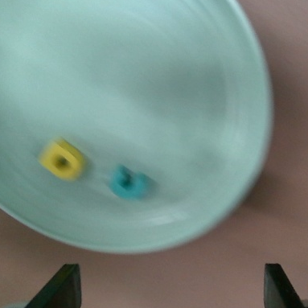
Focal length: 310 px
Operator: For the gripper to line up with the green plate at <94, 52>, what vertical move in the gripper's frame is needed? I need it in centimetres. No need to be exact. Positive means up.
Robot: +12
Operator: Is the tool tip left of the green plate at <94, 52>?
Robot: no
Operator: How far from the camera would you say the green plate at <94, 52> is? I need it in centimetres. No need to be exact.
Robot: 18
